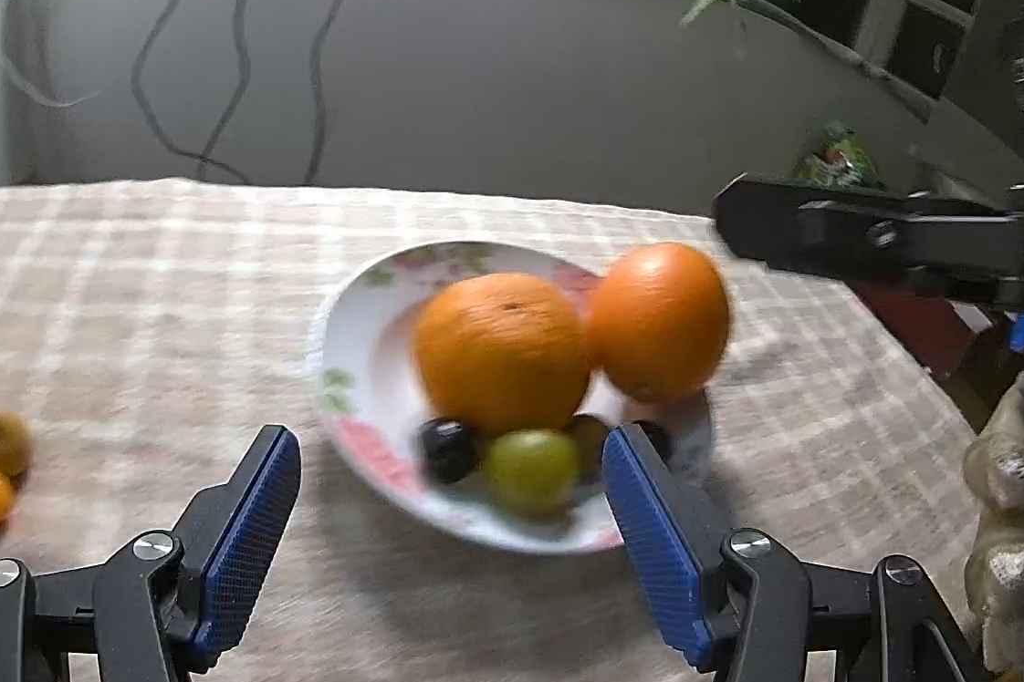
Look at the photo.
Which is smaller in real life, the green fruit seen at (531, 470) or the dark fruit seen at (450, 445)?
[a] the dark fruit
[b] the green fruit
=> [a] the dark fruit
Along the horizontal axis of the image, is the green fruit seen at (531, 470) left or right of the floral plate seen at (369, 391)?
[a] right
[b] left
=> [a] right
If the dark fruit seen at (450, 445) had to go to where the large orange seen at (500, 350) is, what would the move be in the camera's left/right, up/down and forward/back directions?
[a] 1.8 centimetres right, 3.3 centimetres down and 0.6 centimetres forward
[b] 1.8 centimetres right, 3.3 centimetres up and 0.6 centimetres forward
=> [b] 1.8 centimetres right, 3.3 centimetres up and 0.6 centimetres forward
